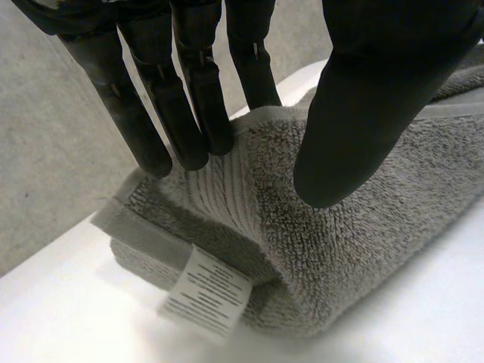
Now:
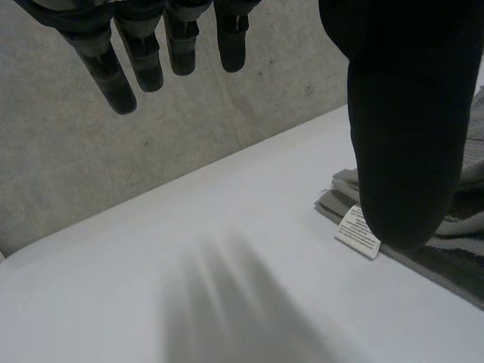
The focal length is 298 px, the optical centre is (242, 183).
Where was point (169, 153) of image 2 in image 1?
[60, 199]
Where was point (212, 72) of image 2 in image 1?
[92, 101]
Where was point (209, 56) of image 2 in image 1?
[84, 85]
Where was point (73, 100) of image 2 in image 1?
out of view
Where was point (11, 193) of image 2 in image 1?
out of view
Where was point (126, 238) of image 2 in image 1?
[29, 314]
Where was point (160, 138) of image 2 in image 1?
[44, 185]
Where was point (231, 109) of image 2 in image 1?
[121, 137]
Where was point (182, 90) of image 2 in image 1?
[60, 126]
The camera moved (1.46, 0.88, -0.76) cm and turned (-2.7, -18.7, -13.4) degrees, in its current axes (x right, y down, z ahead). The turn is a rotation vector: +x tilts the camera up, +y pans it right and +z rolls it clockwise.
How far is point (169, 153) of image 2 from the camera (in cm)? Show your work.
Match in image 1: (60, 199)
Lens distortion: small
Corrected for the turn = (60, 199) rotated by (2.7, 18.7, 13.4) degrees = (176, 157)
Parallax in x = 176 − 169 = 7 px, too small to triangulate
Estimated depth ≈ 67.7 cm
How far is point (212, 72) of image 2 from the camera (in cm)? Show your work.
Match in image 1: (92, 101)
Lens distortion: small
Corrected for the turn = (92, 101) rotated by (2.7, 18.7, 13.4) degrees = (220, 74)
Parallax in x = 220 − 212 = 8 px, too small to triangulate
Estimated depth ≈ 66.8 cm
